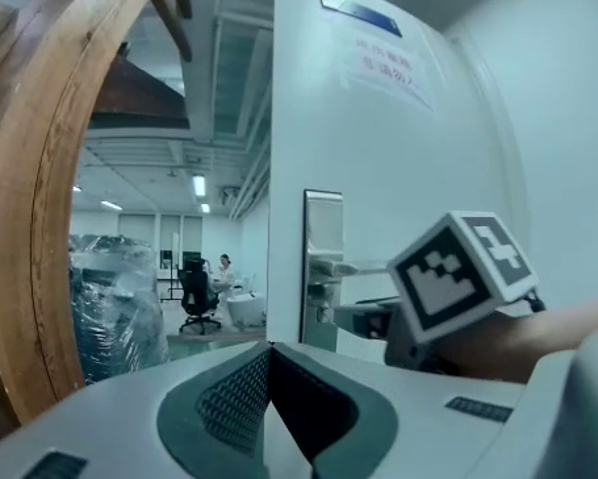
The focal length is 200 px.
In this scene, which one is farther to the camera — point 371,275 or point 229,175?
point 229,175

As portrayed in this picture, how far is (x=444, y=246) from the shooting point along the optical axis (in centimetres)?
13.4

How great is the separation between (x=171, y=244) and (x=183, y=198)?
3.203 feet

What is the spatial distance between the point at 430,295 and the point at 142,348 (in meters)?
0.916

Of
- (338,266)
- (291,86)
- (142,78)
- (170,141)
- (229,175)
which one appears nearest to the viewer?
(338,266)

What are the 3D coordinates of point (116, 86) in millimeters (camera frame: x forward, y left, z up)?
(375, 548, 499)

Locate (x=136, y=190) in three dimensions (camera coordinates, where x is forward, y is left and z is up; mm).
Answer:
(2948, 3032, 978)

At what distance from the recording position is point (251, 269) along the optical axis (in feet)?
11.349

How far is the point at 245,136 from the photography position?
84.66 inches

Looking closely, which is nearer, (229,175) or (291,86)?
(291,86)

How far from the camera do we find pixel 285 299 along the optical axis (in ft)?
0.978

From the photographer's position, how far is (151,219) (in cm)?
338.3

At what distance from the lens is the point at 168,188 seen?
322.1 cm

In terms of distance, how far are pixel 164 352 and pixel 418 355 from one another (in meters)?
1.091

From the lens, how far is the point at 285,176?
30.6 cm

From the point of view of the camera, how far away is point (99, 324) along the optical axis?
406 millimetres

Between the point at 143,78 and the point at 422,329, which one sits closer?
the point at 422,329

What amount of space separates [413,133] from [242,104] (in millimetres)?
1896

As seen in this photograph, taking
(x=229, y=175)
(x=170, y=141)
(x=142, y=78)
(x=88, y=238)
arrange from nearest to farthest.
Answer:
1. (x=88, y=238)
2. (x=142, y=78)
3. (x=170, y=141)
4. (x=229, y=175)

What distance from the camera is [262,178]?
9.865 ft

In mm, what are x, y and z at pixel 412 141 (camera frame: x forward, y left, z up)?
(403, -257, 218)

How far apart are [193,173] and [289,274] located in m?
3.271

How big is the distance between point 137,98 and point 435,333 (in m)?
1.044
